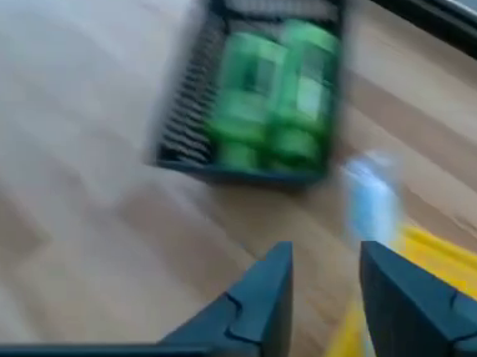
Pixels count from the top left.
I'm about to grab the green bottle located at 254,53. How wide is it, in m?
0.040
